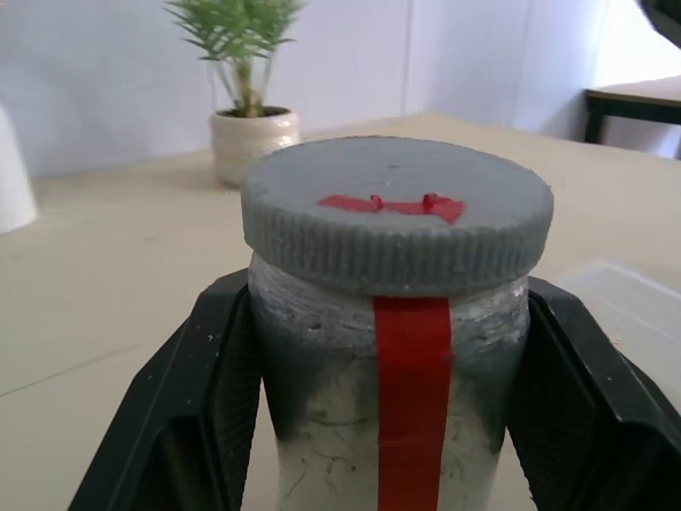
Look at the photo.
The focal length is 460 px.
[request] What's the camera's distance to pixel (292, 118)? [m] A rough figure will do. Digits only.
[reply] 0.47
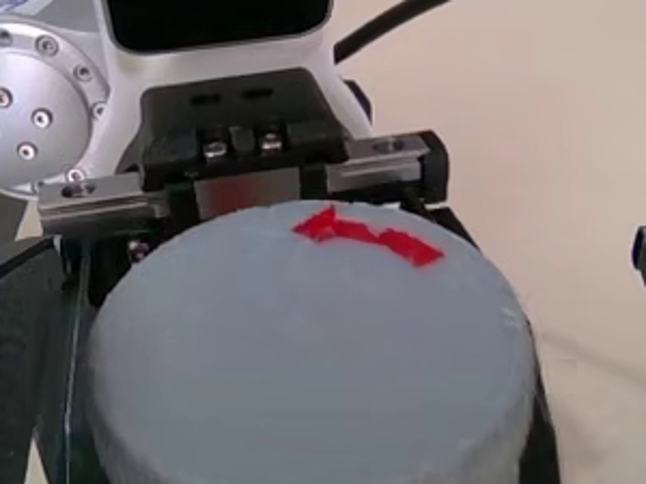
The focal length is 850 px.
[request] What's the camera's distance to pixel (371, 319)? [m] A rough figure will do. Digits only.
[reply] 0.09
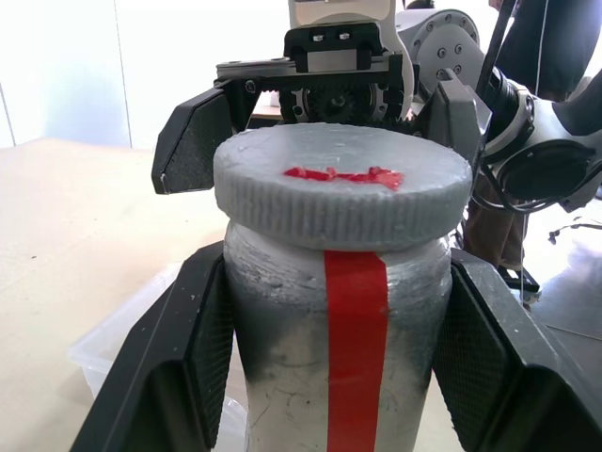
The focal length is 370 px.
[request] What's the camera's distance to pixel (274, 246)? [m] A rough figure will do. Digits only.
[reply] 0.06
